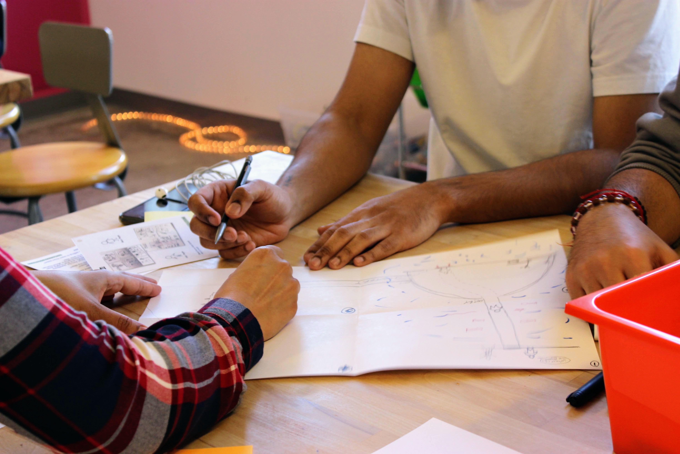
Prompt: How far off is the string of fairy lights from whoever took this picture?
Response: About 312.7 cm.

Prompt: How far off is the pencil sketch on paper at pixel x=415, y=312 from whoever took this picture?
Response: About 81.4 cm.

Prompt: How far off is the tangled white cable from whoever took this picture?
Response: About 111.9 cm.

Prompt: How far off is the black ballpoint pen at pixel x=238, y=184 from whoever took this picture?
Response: About 97.6 cm.

